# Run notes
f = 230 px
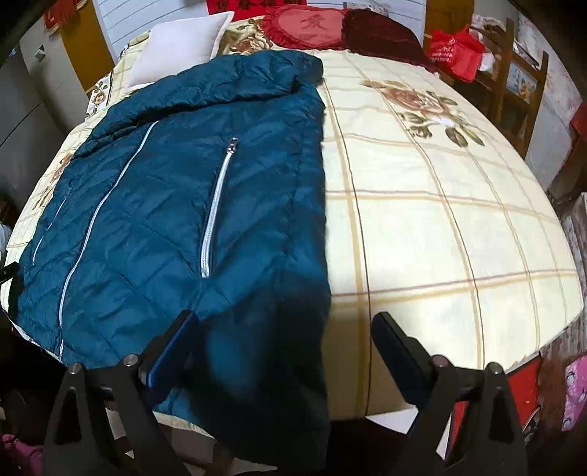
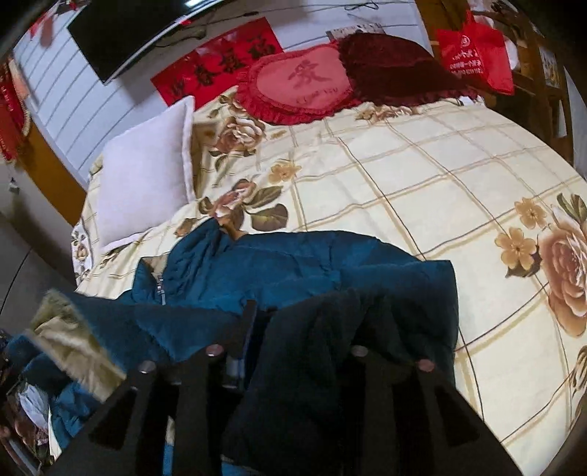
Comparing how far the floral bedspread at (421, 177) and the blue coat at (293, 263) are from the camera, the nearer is the blue coat.
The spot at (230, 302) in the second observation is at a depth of 7.9 in.
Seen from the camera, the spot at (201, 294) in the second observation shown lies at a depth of 8.8 in.
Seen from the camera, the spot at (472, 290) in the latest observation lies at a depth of 5.5 in.
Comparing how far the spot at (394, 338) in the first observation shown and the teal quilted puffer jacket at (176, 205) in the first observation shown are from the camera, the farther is the teal quilted puffer jacket at (176, 205) in the first observation shown.
